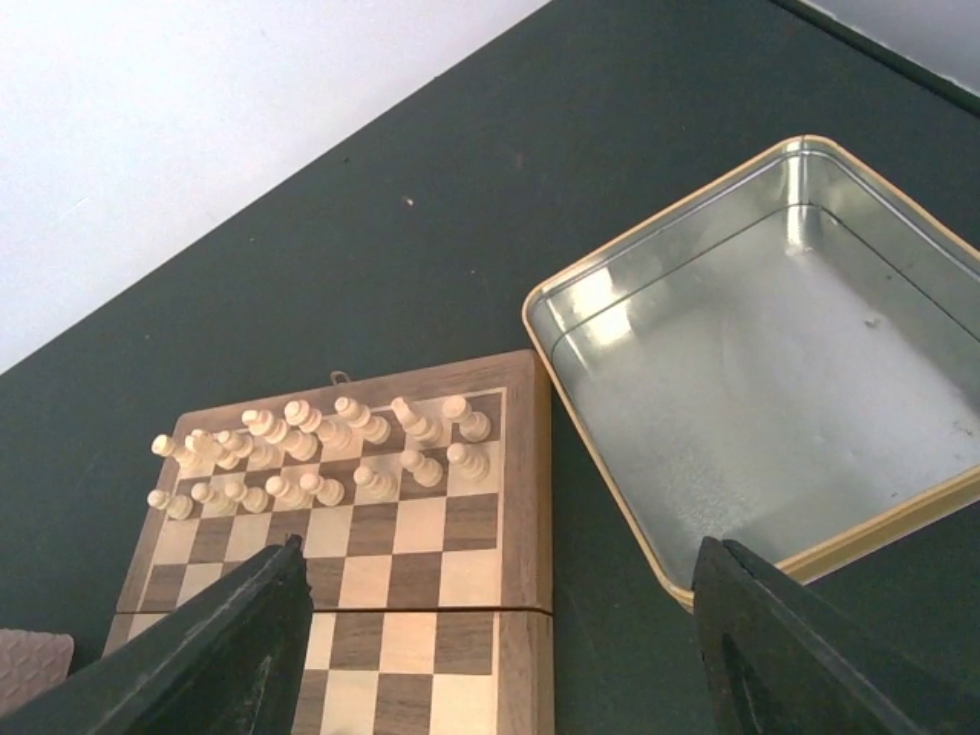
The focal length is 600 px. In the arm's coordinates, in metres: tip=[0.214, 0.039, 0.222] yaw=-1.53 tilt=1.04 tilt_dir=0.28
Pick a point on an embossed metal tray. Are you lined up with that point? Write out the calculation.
Embossed metal tray: pixel (760, 356)
Where the gripper would land if lowered vertically: (680, 676)
Offset right in the image ≈ 0.066 m
Offset up in the image ≈ 0.151 m
Image right, in the arm's axes = (cos(yaw), sin(yaw)) = (cos(-1.53), sin(-1.53)) = (0.041, -0.999)
Image up, in the arm's axes = (-sin(yaw), cos(yaw)) = (0.999, 0.041)
Move = offset right × image right + offset up × image up = 0.066 × (0.041, -0.999) + 0.151 × (0.999, 0.041) = (0.154, -0.060) m
Target = tip + move = (0.214, 0.039) + (0.154, -0.060) = (0.368, -0.021) m
Length of the move = √(0.154² + (-0.060)²) = 0.165 m
Lined up (within 0.02 m)? 0.165 ≥ 0.02, so no
